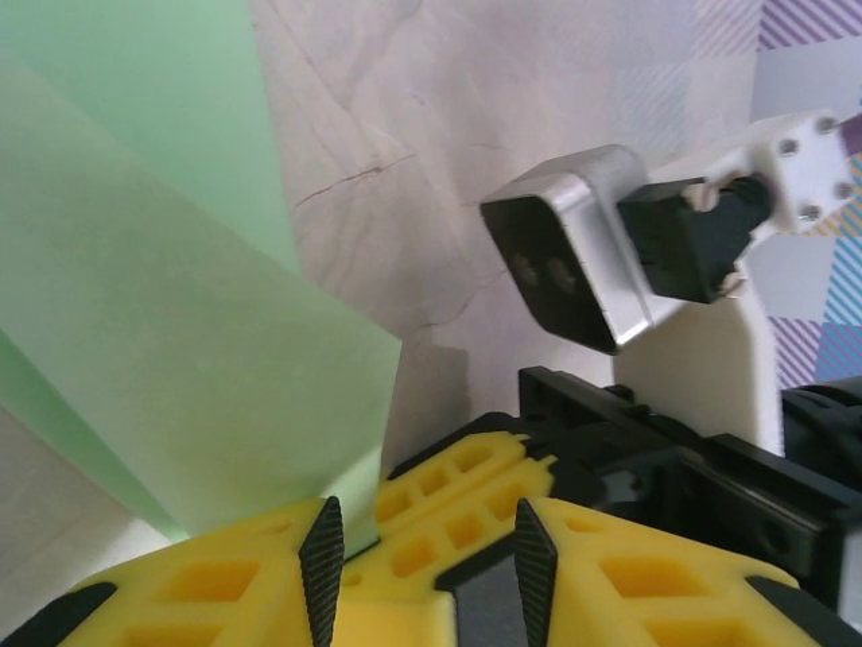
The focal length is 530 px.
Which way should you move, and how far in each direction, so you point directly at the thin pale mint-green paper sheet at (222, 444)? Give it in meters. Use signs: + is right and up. [-0.032, +0.020]
